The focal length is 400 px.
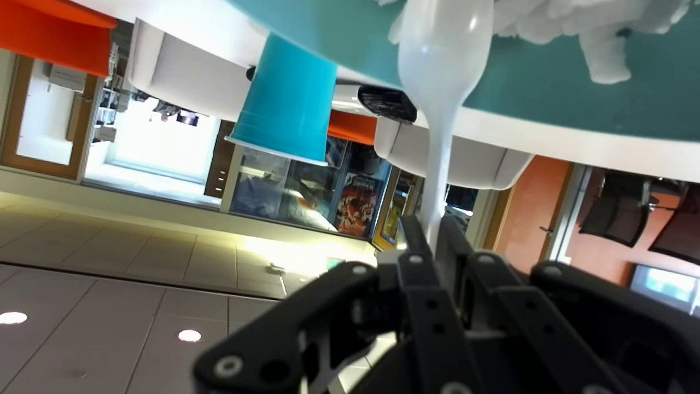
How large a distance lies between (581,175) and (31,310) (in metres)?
4.535

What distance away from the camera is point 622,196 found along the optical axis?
10.064ft

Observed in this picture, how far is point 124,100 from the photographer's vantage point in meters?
5.811

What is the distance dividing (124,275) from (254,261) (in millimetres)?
1818

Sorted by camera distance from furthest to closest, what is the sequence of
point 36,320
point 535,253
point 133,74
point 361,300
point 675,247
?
point 535,253
point 36,320
point 675,247
point 133,74
point 361,300

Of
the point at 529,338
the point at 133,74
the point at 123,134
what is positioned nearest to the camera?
the point at 529,338

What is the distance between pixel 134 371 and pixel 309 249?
3.595 m

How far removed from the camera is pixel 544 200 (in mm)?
3791

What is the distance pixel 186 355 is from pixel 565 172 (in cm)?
354.8

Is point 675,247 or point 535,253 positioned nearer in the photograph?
point 675,247

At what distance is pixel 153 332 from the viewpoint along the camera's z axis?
336.2 cm

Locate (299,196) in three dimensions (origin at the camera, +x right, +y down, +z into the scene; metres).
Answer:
(-0.848, -0.022, 6.397)

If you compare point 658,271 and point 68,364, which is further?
point 658,271

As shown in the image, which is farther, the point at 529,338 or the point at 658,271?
the point at 658,271

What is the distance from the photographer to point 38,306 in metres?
3.260

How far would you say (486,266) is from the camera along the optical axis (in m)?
0.124

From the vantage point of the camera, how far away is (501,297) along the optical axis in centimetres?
10.1

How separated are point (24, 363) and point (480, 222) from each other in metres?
4.009

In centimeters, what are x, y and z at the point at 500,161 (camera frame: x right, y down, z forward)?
(51.8, -12.8, 141.5)

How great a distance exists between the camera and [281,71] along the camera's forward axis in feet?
1.100

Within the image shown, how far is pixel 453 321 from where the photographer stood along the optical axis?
92mm

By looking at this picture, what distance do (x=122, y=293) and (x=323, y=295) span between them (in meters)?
4.396

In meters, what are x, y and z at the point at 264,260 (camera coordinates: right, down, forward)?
(-1.293, 0.919, 5.886)
